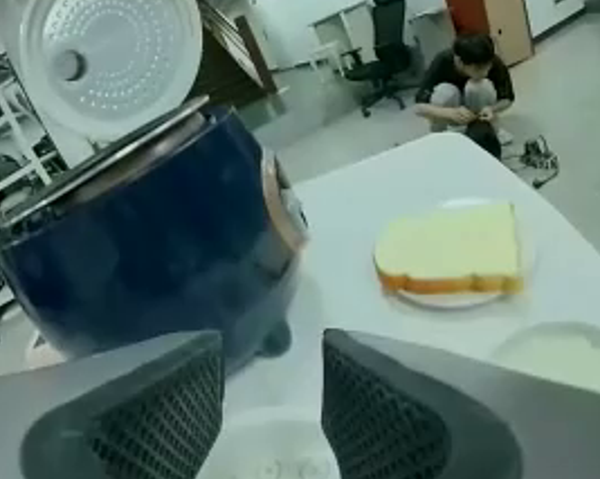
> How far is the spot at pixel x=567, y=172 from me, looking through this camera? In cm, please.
Approximately 136 cm.
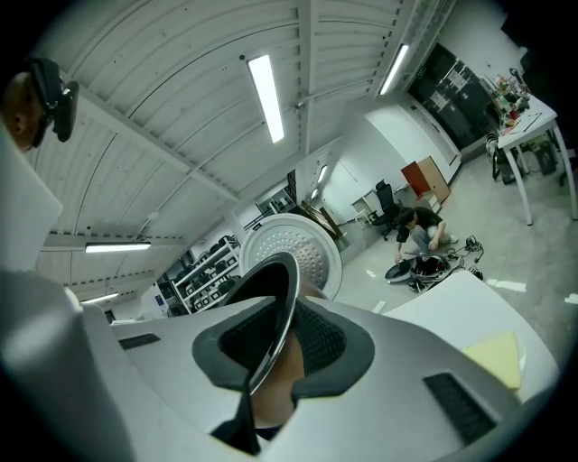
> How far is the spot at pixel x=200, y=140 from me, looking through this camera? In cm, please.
Approximately 144 cm.
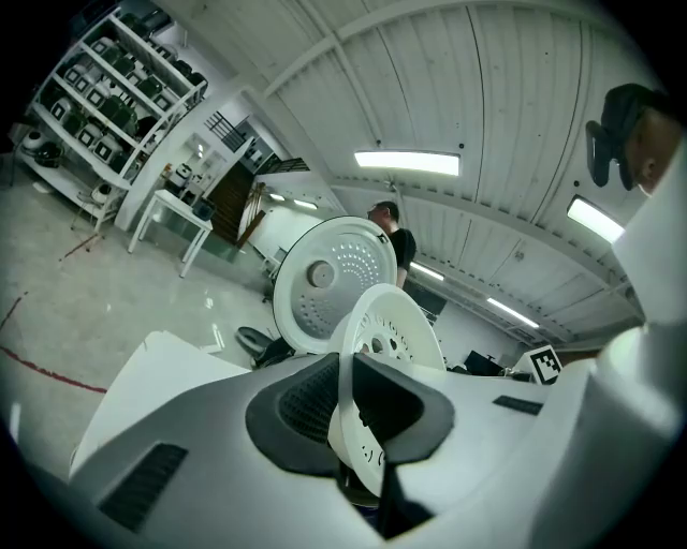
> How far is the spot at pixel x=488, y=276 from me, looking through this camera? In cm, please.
Approximately 256 cm.
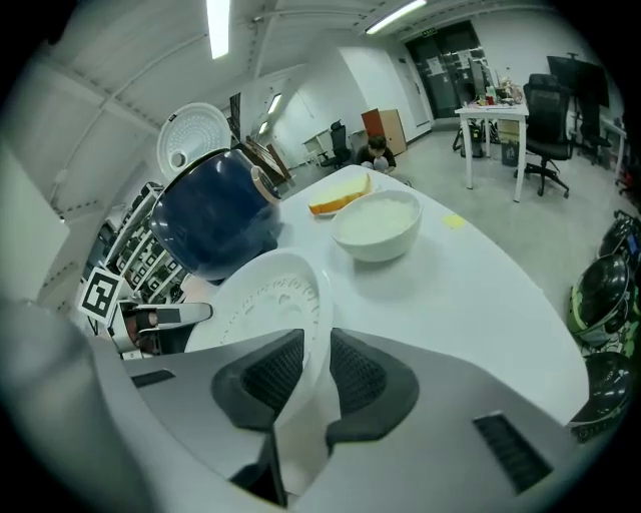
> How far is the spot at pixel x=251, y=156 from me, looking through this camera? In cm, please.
Approximately 487 cm.
